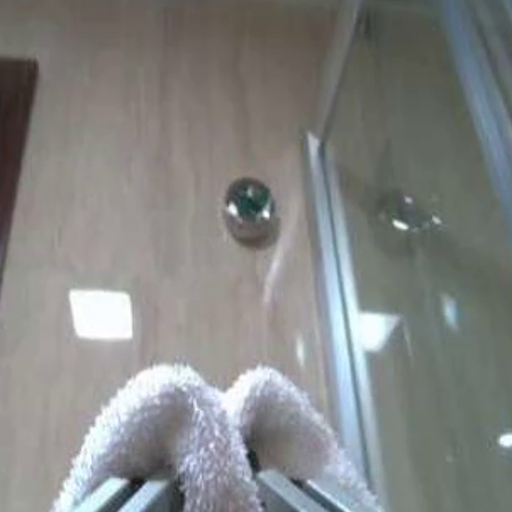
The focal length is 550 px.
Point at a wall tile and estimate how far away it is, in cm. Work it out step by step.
Location: (104, 312)
Opposite edges: (70, 315), (133, 315)
Size in the image = 133 - 70 = 63 px
Actual size ≈ 9.6 cm
Distance = focal length × actual size / size in the image = 550 × 9.6 / 63 = 83.8 cm
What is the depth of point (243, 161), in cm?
100.1
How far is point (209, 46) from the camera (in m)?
1.138
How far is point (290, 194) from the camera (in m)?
0.975
